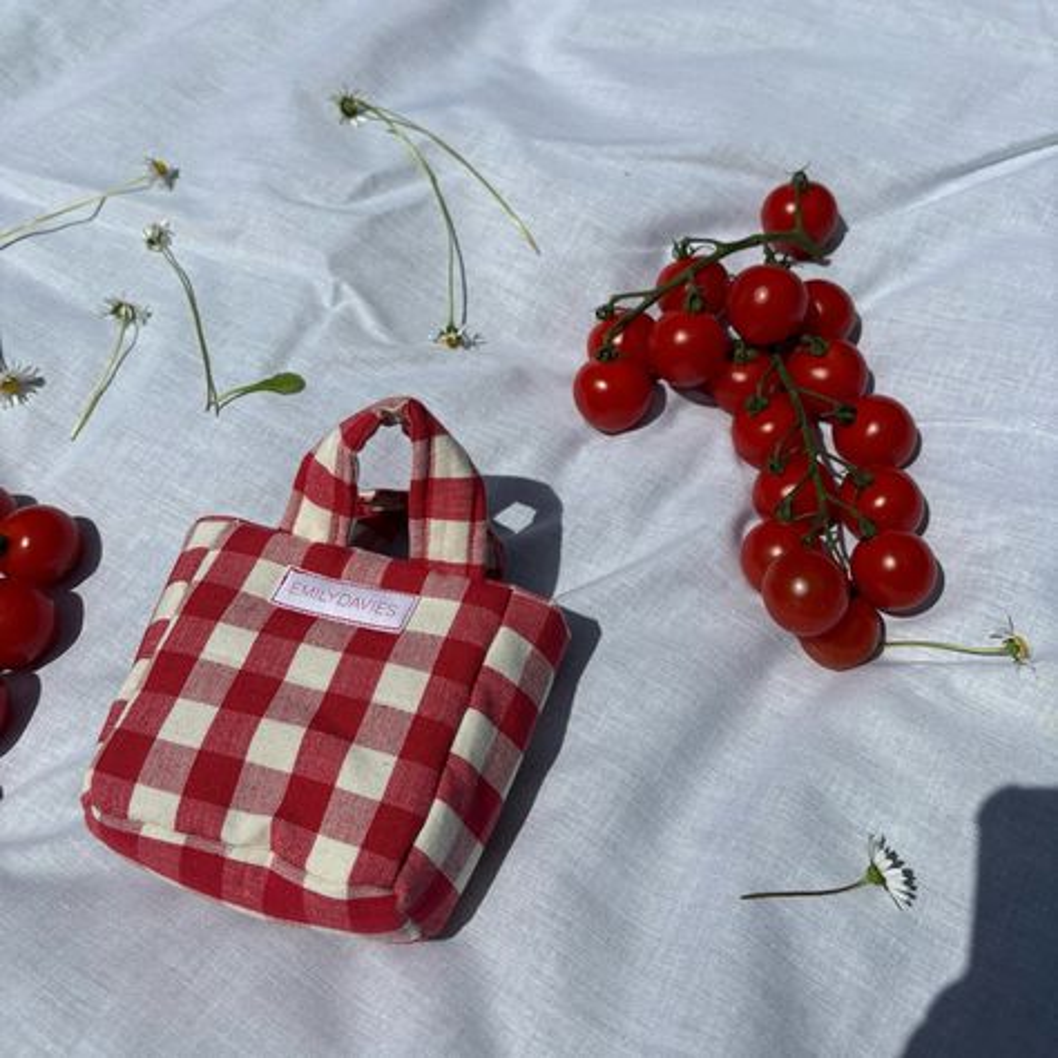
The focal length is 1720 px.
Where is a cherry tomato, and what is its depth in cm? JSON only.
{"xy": [804, 592], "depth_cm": 48.8}
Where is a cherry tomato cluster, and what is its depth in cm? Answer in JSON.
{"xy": [784, 422], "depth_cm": 53.0}
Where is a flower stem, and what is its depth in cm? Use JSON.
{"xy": [443, 210], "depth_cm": 61.3}
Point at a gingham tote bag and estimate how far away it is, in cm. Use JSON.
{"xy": [329, 701], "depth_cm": 47.4}
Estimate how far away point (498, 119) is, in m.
0.62
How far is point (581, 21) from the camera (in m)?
0.65
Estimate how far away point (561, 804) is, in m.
0.50
